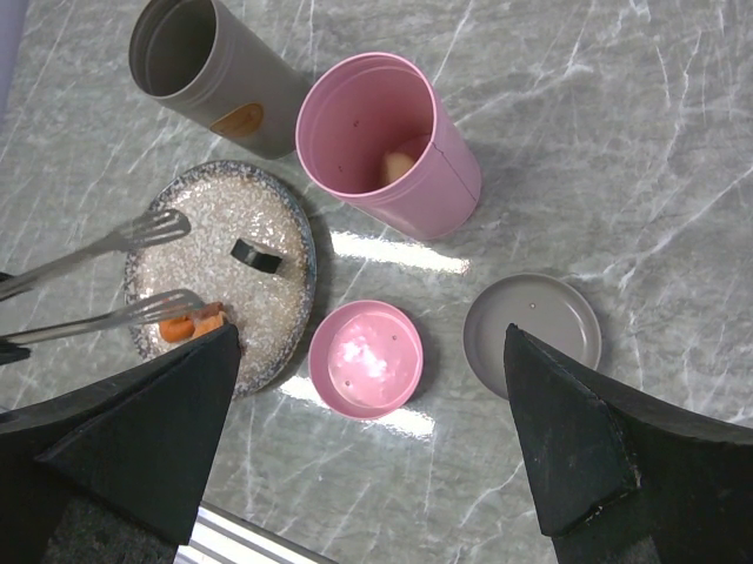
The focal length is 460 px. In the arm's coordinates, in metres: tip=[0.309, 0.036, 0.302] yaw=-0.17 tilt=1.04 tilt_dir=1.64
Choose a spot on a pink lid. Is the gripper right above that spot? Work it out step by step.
Pink lid: pixel (367, 353)
Spot straight below the gripper: (504, 336)
Gap right in the picture ≈ -0.131 m
Gap up in the picture ≈ -0.016 m
Picture right, in the arm's axes = (cos(yaw), sin(yaw)) = (cos(-0.17), sin(-0.17)) = (0.986, -0.169)
Picture up, in the arm's axes = (-sin(yaw), cos(yaw)) = (0.169, 0.986)
Move = gap right × picture right + gap up × picture up = -0.131 × (0.986, -0.169) + (-0.016) × (0.169, 0.986) = (-0.132, 0.006) m
Target = tip + move = (0.309, 0.036) + (-0.132, 0.006) = (0.177, 0.042) m
Length of the move = √((-0.132)² + 0.006²) = 0.132 m
Lined up (within 0.02 m)? 0.132 ≥ 0.02, so no
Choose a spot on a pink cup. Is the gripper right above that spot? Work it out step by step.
Pink cup: pixel (372, 108)
Spot straight below the gripper: (504, 336)
Gap right in the picture ≈ -0.090 m
Gap up in the picture ≈ 0.189 m
Picture right, in the arm's axes = (cos(yaw), sin(yaw)) = (cos(-0.17), sin(-0.17)) = (0.986, -0.169)
Picture up, in the arm's axes = (-sin(yaw), cos(yaw)) = (0.169, 0.986)
Move = gap right × picture right + gap up × picture up = -0.090 × (0.986, -0.169) + 0.189 × (0.169, 0.986) = (-0.057, 0.202) m
Target = tip + move = (0.309, 0.036) + (-0.057, 0.202) = (0.252, 0.238) m
Length of the move = √((-0.057)² + 0.202²) = 0.210 m
Lined up (within 0.02 m)? 0.210 ≥ 0.02, so no
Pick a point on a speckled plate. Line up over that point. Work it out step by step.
Speckled plate: pixel (231, 200)
Spot straight below the gripper: (504, 336)
Gap right in the picture ≈ -0.305 m
Gap up in the picture ≈ 0.156 m
Picture right, in the arm's axes = (cos(yaw), sin(yaw)) = (cos(-0.17), sin(-0.17)) = (0.986, -0.169)
Picture up, in the arm's axes = (-sin(yaw), cos(yaw)) = (0.169, 0.986)
Move = gap right × picture right + gap up × picture up = -0.305 × (0.986, -0.169) + 0.156 × (0.169, 0.986) = (-0.274, 0.205) m
Target = tip + move = (0.309, 0.036) + (-0.274, 0.205) = (0.035, 0.241) m
Length of the move = √((-0.274)² + 0.205²) = 0.342 m
Lined up before the move (within 0.02 m)? 0.342 ≥ 0.02, so no
